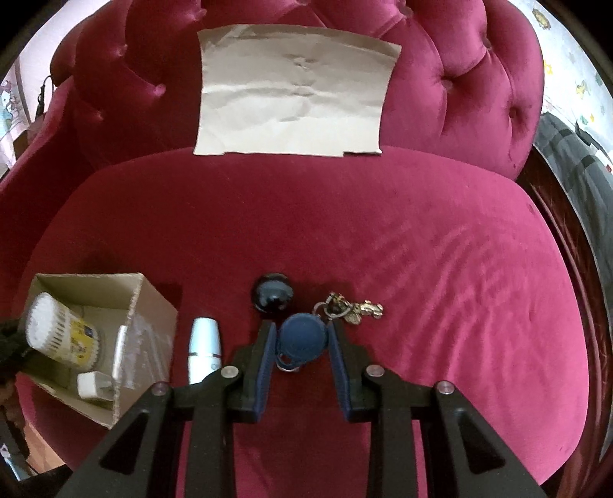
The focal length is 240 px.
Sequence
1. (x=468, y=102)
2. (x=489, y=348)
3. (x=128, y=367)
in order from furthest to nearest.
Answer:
(x=468, y=102), (x=489, y=348), (x=128, y=367)

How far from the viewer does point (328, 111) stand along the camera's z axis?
32.2 centimetres

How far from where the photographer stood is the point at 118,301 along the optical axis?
6.99 inches

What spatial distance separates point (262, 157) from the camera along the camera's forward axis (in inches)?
12.81

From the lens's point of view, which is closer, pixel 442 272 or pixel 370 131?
pixel 442 272

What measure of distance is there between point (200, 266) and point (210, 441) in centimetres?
20.3

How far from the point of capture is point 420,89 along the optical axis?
279mm

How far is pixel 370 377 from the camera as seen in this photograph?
0.244 ft

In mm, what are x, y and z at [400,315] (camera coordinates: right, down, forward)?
(88, 46, 199)

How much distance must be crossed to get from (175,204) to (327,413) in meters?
0.299

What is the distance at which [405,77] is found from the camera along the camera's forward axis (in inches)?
10.60

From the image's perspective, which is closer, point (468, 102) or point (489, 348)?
point (489, 348)

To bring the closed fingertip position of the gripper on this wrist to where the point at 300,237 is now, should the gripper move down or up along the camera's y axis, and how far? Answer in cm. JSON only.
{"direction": "up", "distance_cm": 6.5}

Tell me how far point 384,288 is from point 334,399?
4.35 inches

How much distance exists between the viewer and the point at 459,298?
0.205 m

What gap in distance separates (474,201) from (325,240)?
0.834 feet

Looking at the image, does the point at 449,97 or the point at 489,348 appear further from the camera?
the point at 449,97

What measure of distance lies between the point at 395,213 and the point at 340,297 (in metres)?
0.134

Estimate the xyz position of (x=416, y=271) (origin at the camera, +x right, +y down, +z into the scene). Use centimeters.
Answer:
(11.6, 0.7, 22.1)

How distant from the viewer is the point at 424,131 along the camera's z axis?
1.093ft

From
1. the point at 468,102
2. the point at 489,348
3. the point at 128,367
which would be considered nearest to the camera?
the point at 128,367

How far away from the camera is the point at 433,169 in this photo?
0.319m

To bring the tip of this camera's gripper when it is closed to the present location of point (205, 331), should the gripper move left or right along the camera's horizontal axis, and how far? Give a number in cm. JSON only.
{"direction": "left", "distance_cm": 8.0}

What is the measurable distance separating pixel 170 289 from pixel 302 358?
0.555 ft

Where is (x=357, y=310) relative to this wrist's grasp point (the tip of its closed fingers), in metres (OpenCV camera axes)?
(0.046, 0.002, 0.068)

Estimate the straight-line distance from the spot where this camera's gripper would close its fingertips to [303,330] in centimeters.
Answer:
1.4

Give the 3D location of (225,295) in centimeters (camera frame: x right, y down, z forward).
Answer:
(-7.3, 2.8, 21.1)
